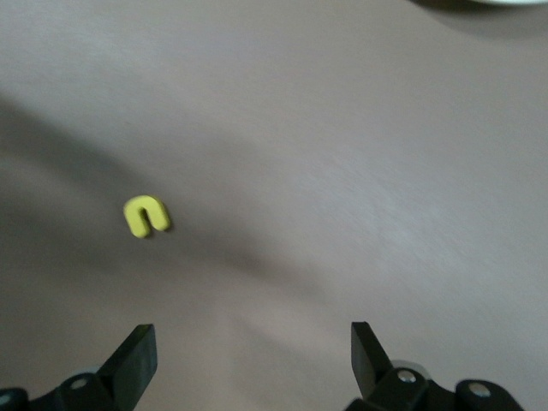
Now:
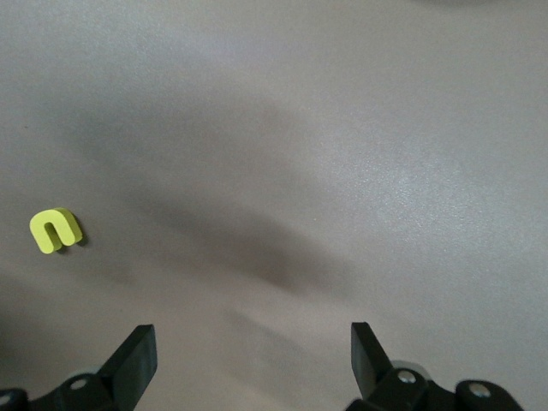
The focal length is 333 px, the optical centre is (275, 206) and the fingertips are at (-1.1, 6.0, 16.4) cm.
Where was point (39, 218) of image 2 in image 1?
[134, 203]
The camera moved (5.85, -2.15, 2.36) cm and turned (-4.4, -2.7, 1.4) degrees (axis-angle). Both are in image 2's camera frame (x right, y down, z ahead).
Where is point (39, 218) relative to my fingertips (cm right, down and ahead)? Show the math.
Match in image 1: (134, 203)
Lens distortion: small
With the camera's turn undone = (134, 203) rotated by (4.4, 2.7, -1.4) degrees = (151, 181)
Parallax in x = 151 - 39 = 112 px
Pixels from centre = 151 - 275 = -124 px
Depth = (focal length * move right - pixels from centre * move ahead) / parallax = (333 * 5.85 - (-124) * 2.36) / 112 = (1948.05 - (-292.64)) / 112 = 2240.69 / 112 = 20.0 cm
Right of the camera: about -14.4 cm
Down from the camera: about 0.7 cm
Offset = (right, down, depth) - fingertips = (-14.4, 0.7, 20.0) - (-1.1, 6.0, 16.4) = (-13.3, -5.3, 3.6) cm
Is that point where the fingertips would close? no
